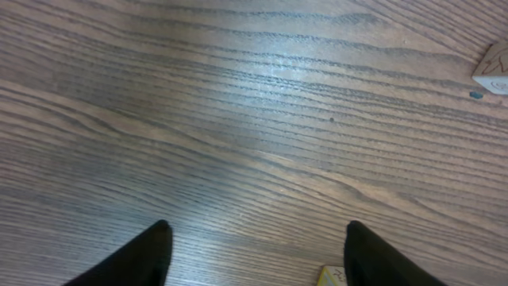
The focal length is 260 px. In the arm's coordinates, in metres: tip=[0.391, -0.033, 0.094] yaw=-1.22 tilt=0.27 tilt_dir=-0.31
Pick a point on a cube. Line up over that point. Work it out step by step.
Cube: pixel (490, 72)
Where the gripper would land: (231, 156)
Offset right in the image ≈ 0.198 m
Offset up in the image ≈ 0.063 m
Image right, in the arm's axes = (cos(yaw), sin(yaw)) = (cos(-1.22), sin(-1.22)) = (0.344, -0.939)
Image up, in the arm's axes = (-sin(yaw), cos(yaw)) = (0.939, 0.344)
Move = offset right × image right + offset up × image up = 0.198 × (0.344, -0.939) + 0.063 × (0.939, 0.344) = (0.127, -0.164) m
New position = tip + move = (0.391, -0.033) + (0.127, -0.164) = (0.518, -0.197) m
Length of the move = √(0.127² + (-0.164)²) = 0.207 m
Lined up already (within 0.02 m)? 0.207 ≥ 0.02, so no
